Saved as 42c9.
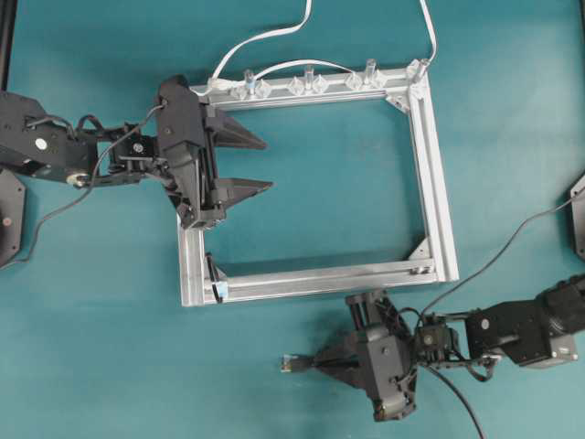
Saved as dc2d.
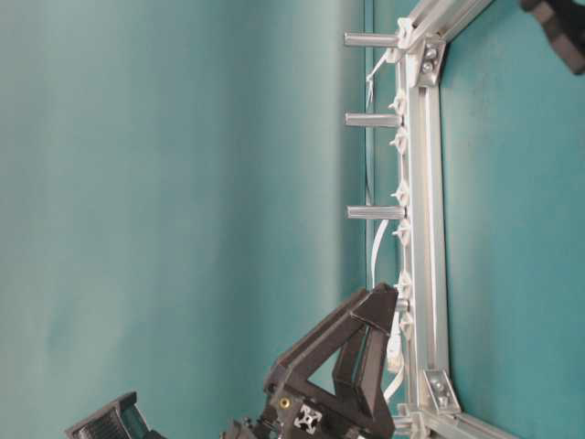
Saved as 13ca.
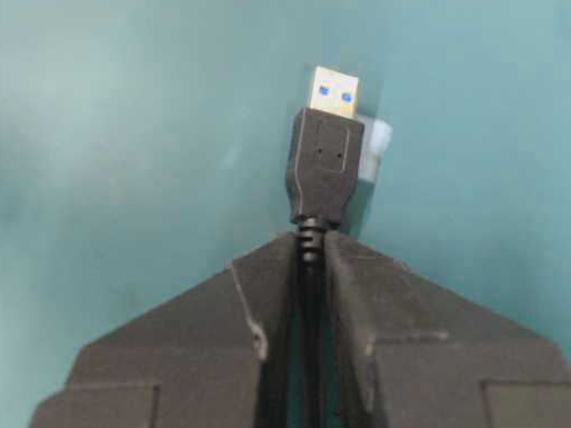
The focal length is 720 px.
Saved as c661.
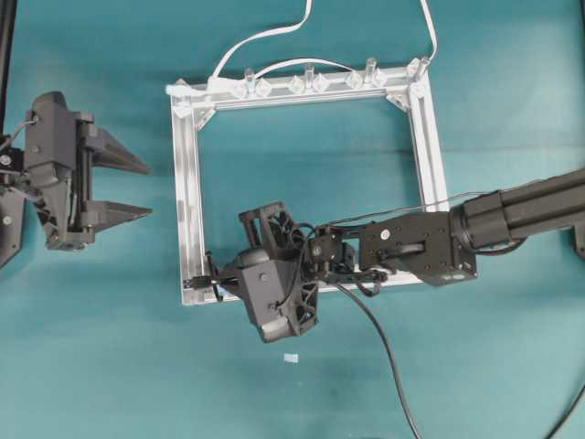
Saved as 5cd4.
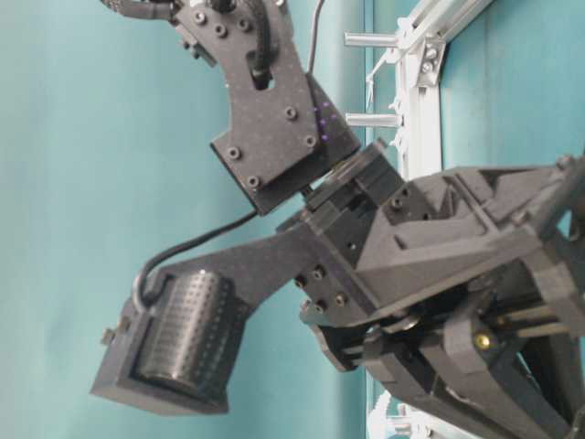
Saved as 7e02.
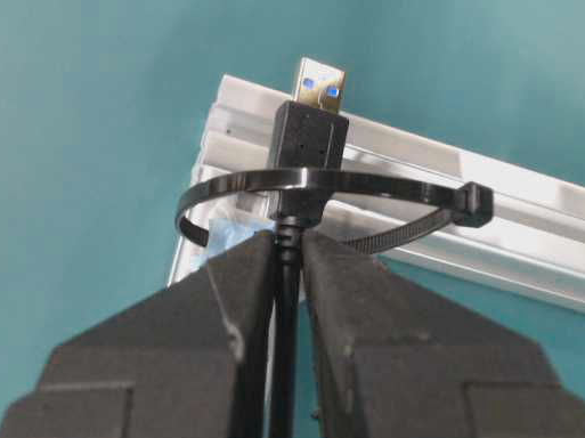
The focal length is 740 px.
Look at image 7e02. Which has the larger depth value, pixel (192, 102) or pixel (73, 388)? Pixel (192, 102) sits farther back.
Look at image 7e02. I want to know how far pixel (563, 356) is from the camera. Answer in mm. Roughly 239 mm from the viewpoint.
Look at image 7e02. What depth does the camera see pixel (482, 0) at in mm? Approximately 274 mm.
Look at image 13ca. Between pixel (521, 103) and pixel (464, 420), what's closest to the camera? Looks like pixel (464, 420).
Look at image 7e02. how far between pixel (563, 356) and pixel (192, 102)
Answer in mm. Best guess: 143 mm.
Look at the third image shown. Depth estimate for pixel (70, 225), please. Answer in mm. I'd estimate 152 mm.
